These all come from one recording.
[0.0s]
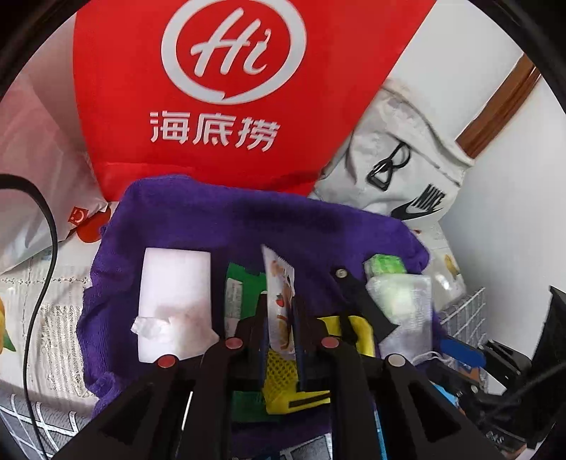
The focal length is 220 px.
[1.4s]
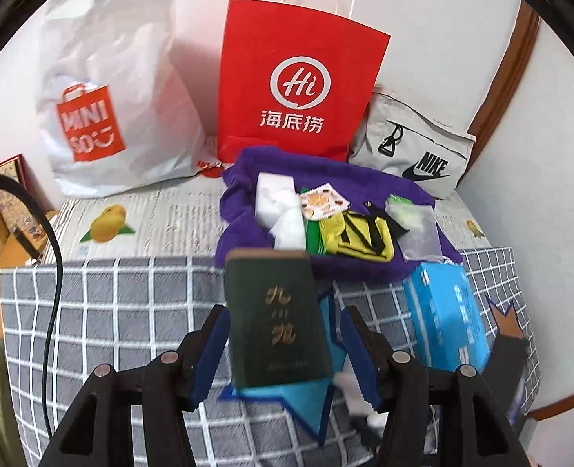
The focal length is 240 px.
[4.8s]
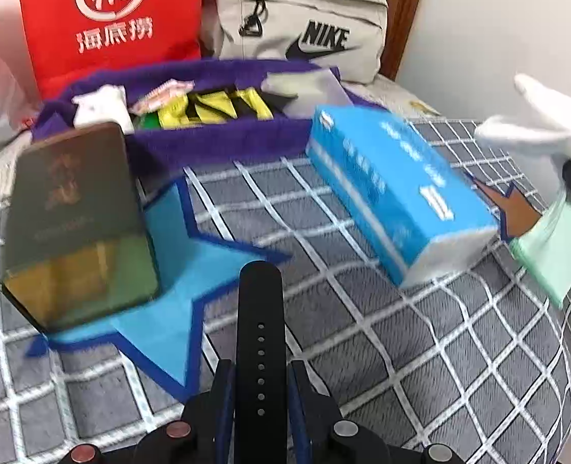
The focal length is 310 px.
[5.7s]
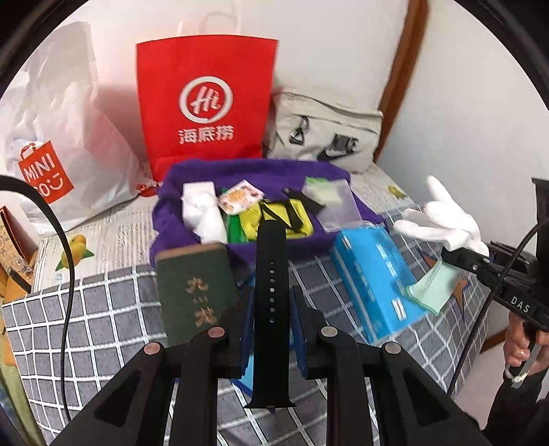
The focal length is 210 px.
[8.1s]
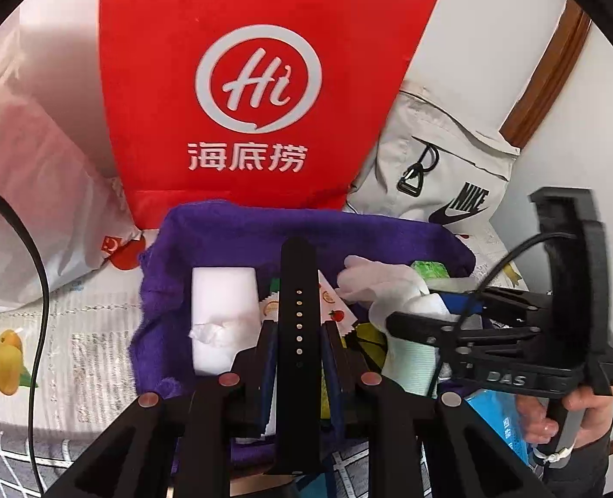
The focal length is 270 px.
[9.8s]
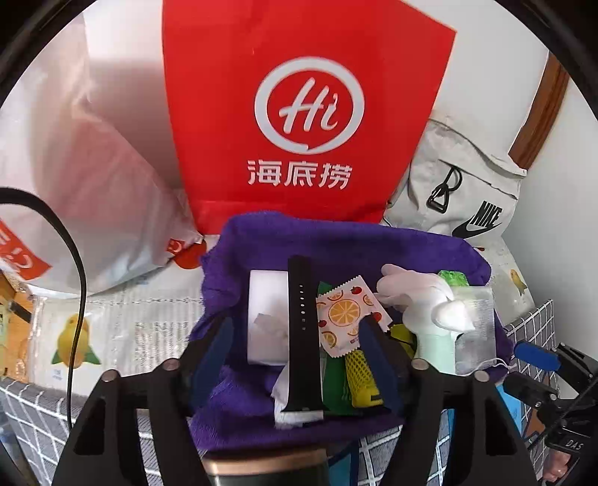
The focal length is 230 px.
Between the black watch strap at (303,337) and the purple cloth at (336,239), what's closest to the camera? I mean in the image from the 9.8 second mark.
The black watch strap.
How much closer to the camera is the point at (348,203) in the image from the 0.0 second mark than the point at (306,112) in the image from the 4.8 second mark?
5.8 centimetres.
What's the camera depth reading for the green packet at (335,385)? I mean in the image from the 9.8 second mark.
17.1 centimetres.
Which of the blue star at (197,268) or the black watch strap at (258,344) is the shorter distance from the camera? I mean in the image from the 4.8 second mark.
The black watch strap.
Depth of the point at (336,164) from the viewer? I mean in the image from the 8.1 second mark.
23.3 centimetres.
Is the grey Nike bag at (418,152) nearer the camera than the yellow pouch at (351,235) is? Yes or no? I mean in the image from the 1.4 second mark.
No.
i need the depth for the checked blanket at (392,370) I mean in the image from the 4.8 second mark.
16.1 centimetres.
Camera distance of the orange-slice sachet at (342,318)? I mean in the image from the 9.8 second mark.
19.7 centimetres.
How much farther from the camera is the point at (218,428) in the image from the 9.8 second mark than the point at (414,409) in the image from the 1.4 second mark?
7.0 centimetres.
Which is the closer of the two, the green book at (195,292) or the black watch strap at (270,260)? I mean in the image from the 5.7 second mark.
The black watch strap.
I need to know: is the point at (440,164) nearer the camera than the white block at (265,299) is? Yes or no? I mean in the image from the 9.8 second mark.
No.
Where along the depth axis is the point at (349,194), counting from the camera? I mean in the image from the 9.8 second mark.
22.7 centimetres.
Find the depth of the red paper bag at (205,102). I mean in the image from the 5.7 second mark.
28.1 centimetres.
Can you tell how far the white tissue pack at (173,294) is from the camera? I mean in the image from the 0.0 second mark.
12.8 centimetres.
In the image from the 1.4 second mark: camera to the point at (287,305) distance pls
19.1 centimetres.
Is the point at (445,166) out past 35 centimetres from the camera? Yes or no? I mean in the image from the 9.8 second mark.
No.
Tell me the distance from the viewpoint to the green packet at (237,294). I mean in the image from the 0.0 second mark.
16.9 centimetres.
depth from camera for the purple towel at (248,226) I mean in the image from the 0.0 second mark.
20.6 centimetres.
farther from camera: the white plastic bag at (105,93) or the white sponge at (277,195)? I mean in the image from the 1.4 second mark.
The white sponge.
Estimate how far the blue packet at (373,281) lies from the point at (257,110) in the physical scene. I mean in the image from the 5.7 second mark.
33.1 centimetres.
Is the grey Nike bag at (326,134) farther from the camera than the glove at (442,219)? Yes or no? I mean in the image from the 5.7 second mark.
Yes.
